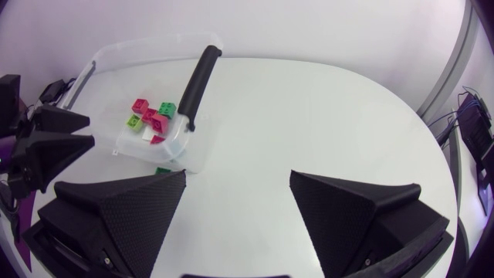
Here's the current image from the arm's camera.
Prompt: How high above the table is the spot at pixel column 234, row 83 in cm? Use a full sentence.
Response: Measured up from the table, the spot at pixel column 234, row 83 is at 0.0 centimeters.

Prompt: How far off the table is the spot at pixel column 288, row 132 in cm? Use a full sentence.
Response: The spot at pixel column 288, row 132 is 0.0 centimeters above the table.

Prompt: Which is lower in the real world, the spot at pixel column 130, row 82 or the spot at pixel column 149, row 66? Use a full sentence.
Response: The one that's lower is the spot at pixel column 130, row 82.

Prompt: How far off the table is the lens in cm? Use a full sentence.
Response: The lens's height over the table is 29.3 centimeters.

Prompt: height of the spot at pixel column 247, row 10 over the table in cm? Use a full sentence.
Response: Relative to the table, the height of the spot at pixel column 247, row 10 is 16.0 centimeters.

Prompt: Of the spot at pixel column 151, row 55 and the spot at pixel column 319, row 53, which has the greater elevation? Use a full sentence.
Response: Of the spot at pixel column 151, row 55 and the spot at pixel column 319, row 53, the spot at pixel column 151, row 55 is higher.

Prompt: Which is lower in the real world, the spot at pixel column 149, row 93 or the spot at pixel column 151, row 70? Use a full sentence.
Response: The one that's lower is the spot at pixel column 149, row 93.

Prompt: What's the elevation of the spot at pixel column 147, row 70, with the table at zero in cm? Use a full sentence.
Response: The spot at pixel column 147, row 70 is 11.6 centimeters above the table.

